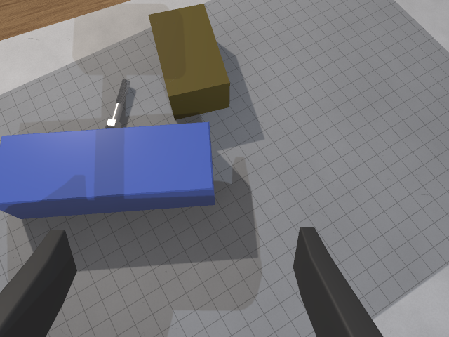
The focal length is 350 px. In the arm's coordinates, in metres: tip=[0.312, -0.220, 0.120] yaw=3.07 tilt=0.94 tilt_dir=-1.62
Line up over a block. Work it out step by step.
Block: at (106, 170)
Going straight down, the gripper lands at: (198, 269)
Gap right in the picture ≈ -0.050 m
Gap up in the picture ≈ 0.052 m
Picture right, in the arm's axes = (cos(yaw), sin(yaw)) = (cos(3.07), sin(3.07)) = (-0.997, 0.072)
Picture up, in the arm's axes = (-sin(yaw), cos(yaw)) = (-0.072, -0.997)
Move = gap right · picture right + gap up · picture up = -0.050 · (-0.997, 0.072) + 0.052 · (-0.072, -0.997) = (0.046, -0.055) m
Target = tip + move = (0.312, -0.220) + (0.046, -0.055) = (0.358, -0.275) m
Distance to move = √(0.046² + (-0.055)²) = 0.072 m
Lined up already (within 0.02 m)? 0.072 ≥ 0.02, so no
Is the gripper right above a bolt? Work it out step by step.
Bolt: at (118, 106)
Going straight down, the gripper lands at: (198, 269)
Gap right in the picture ≈ -0.055 m
Gap up in the picture ≈ 0.110 m
Picture right, in the arm's axes = (cos(yaw), sin(yaw)) = (cos(3.07), sin(3.07)) = (-0.997, 0.072)
Picture up, in the arm's axes = (-sin(yaw), cos(yaw)) = (-0.072, -0.997)
Move = gap right · picture right + gap up · picture up = -0.055 · (-0.997, 0.072) + 0.110 · (-0.072, -0.997) = (0.047, -0.114) m
Target = tip + move = (0.312, -0.220) + (0.047, -0.114) = (0.359, -0.334) m
Distance to move = √(0.047² + (-0.114)²) = 0.123 m
Lined up (within 0.02 m)? 0.123 ≥ 0.02, so no
